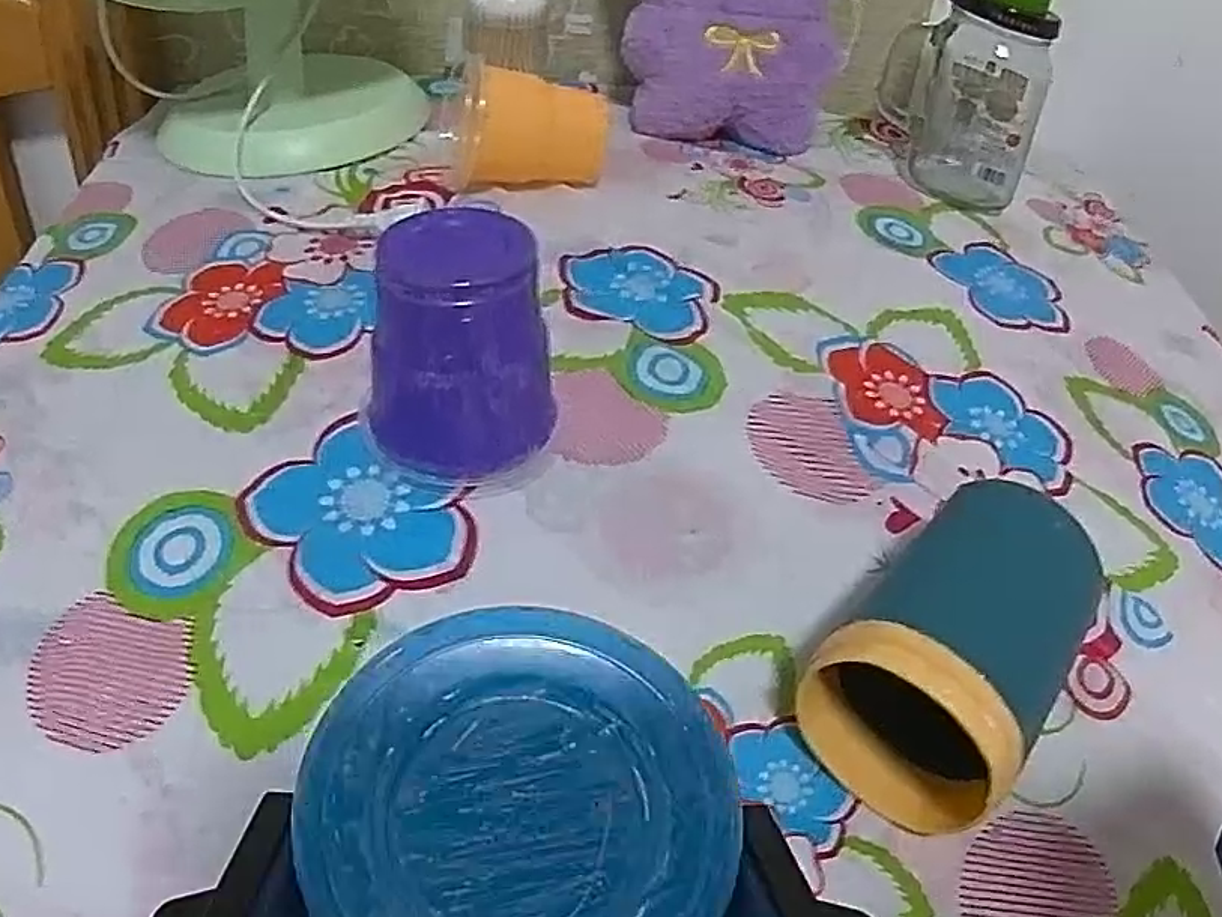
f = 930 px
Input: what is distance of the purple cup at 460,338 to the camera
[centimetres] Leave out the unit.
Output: 28.5
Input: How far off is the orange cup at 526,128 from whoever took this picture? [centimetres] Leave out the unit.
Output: 43.7
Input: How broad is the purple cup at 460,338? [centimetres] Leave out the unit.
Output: 5.8
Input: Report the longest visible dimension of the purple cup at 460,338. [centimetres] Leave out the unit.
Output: 9.3
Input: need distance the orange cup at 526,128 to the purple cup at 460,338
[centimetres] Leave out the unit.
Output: 21.9
